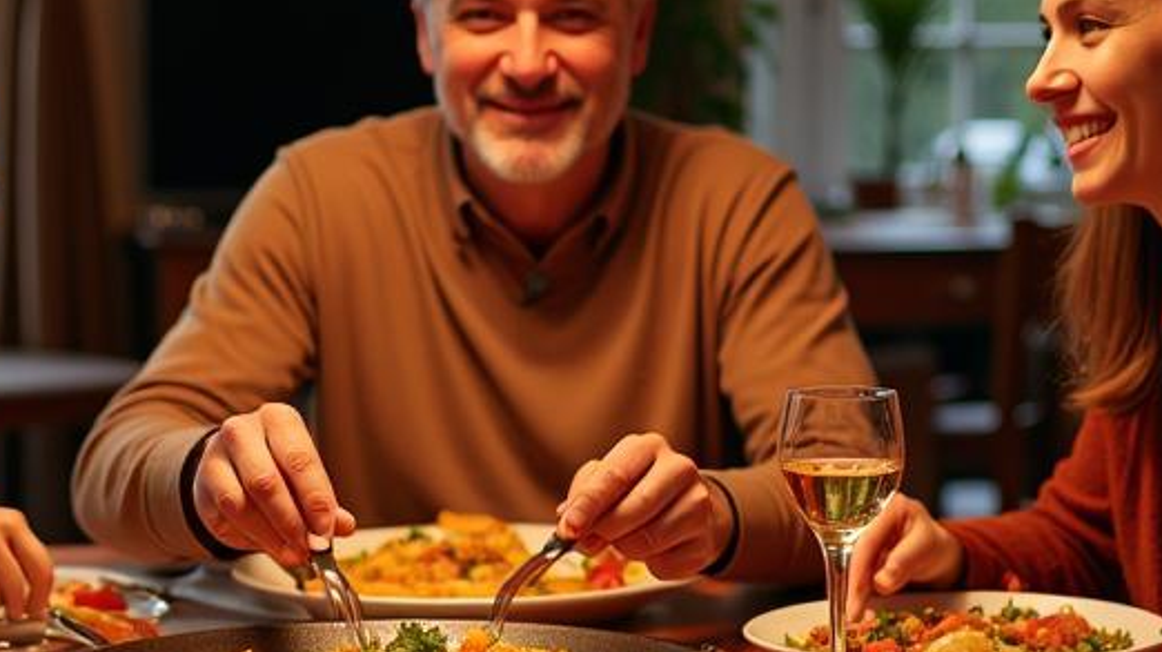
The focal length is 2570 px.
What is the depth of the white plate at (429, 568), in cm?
215.6
